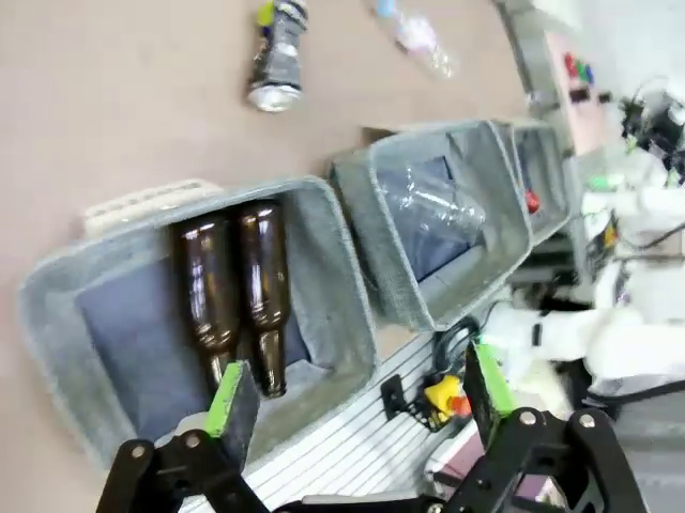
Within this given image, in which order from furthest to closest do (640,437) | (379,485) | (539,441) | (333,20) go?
(640,437), (379,485), (333,20), (539,441)

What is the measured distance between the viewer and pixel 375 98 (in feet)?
1.67

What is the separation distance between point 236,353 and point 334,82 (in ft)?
1.14

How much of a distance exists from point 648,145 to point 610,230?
1643 millimetres

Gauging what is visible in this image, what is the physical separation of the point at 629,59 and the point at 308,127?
322.3 centimetres

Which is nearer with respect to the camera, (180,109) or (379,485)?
(180,109)

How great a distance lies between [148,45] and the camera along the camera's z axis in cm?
30.9

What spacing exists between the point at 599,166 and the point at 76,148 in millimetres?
2619

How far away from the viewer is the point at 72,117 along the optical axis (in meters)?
0.27

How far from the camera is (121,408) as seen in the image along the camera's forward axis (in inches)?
11.60

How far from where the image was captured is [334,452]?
0.63 m

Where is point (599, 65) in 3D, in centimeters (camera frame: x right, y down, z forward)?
(209.1, -160.2, 237.6)

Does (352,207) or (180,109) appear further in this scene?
(352,207)

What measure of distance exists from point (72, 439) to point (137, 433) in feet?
0.22

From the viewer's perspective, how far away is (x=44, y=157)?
25.5 centimetres

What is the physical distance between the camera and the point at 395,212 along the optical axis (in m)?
0.52

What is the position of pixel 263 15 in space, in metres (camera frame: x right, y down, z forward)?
(-0.087, -0.272, 0.362)

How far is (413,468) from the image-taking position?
77.0 cm

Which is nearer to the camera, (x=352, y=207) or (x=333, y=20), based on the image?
(x=352, y=207)

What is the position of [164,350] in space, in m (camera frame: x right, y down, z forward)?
(-0.164, 0.081, 0.326)

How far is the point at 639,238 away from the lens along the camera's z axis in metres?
1.77

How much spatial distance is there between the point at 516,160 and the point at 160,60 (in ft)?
1.84

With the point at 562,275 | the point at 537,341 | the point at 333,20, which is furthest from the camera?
the point at 562,275
